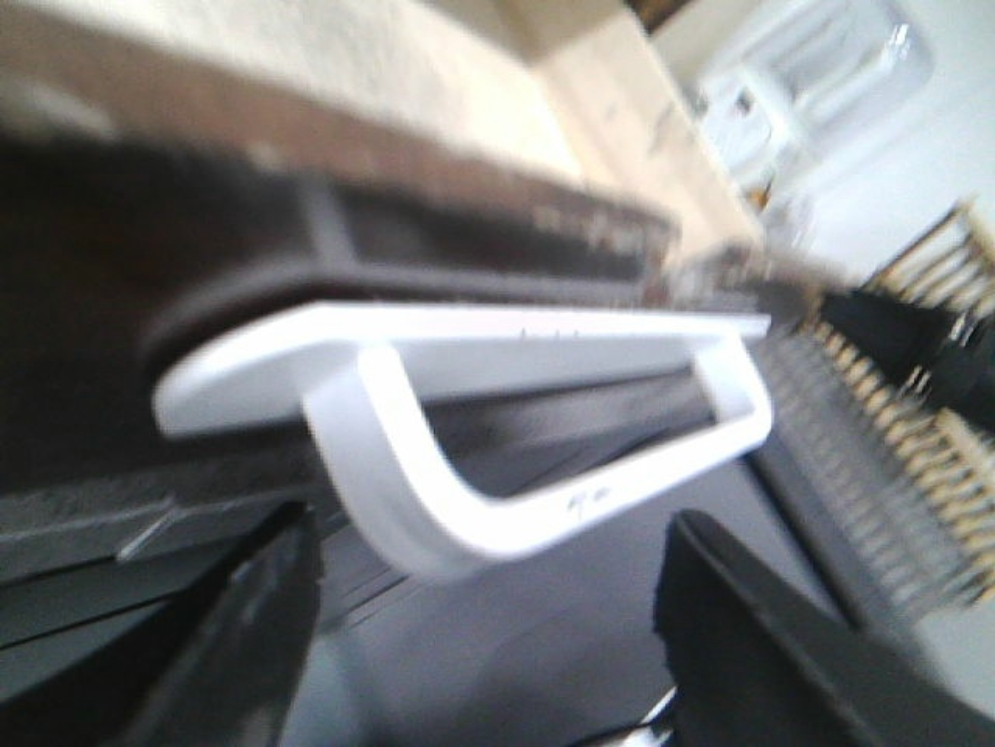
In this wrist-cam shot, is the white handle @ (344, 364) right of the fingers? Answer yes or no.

no

